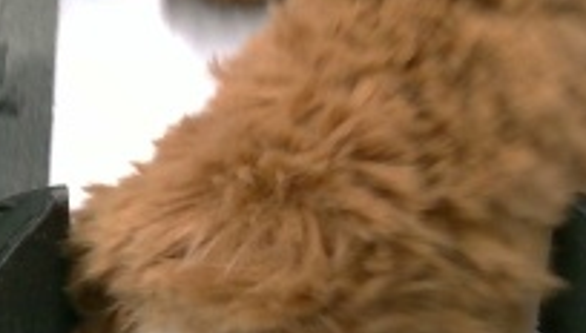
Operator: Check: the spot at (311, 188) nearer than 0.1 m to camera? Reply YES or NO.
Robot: YES
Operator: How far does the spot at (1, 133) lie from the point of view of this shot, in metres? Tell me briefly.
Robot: Roughly 1.156 m from the viewpoint.
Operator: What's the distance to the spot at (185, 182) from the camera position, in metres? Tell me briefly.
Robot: 0.084 m, roughly.
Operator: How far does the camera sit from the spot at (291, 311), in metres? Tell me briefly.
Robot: The camera is 0.076 m from the spot at (291, 311).
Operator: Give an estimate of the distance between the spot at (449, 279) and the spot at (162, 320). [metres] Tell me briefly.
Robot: About 0.037 m, straight-line.
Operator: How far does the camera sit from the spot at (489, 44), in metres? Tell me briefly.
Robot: 0.085 m.
